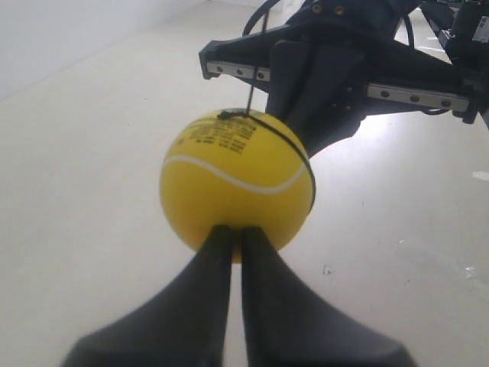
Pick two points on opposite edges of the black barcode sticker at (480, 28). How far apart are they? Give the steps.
Physical size ≈ 5.3 cm
Edges: (480, 19), (480, 42)
Size in the image = 42 - 19 = 23 px
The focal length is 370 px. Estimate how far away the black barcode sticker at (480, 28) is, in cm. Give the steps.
Distance from the camera = focal length · physical size / size in the image = 370 · 5.3 / 23 = 85.3 cm
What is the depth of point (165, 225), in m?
0.360
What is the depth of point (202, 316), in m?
0.065
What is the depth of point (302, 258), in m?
0.339
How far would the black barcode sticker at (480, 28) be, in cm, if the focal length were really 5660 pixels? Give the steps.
Distance from the camera = focal length · physical size / size in the image = 5660 · 5.3 / 23 = 1304.3 cm
